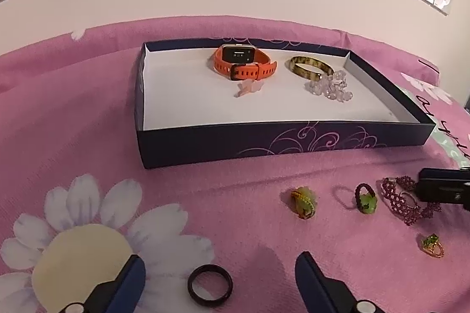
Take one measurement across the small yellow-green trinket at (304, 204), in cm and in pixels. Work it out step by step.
True size ≈ 2.0 cm
Edge pixels: (301, 187), (308, 218)
Apparent size = √((308 − 301)² + (218 − 187)²) = 32 px
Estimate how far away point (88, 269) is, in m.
0.120
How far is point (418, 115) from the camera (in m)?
0.223
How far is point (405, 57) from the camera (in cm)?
39.6
